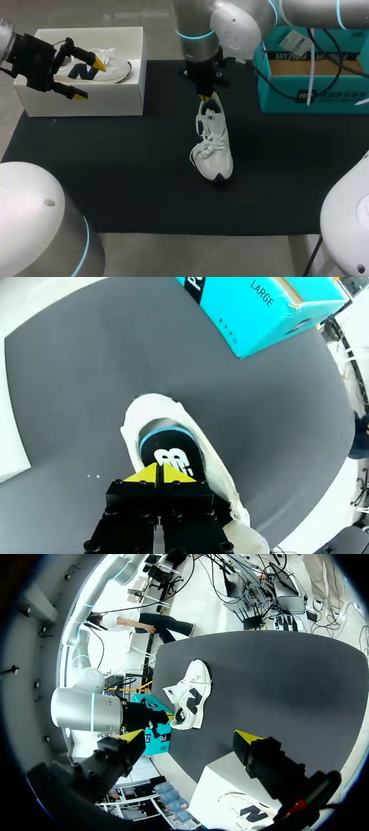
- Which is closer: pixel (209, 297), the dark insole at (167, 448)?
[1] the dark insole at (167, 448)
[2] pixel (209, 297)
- 1
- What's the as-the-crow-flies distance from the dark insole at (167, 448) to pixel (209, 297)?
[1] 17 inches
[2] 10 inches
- 2
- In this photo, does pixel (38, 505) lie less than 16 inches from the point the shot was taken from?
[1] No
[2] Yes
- 2
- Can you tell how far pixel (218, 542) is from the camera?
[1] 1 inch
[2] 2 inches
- 2
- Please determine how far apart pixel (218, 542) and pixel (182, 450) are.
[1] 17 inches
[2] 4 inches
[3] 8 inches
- 2
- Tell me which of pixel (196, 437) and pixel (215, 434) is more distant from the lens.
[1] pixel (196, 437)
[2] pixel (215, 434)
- 2
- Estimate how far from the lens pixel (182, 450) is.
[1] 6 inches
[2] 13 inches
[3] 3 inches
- 1
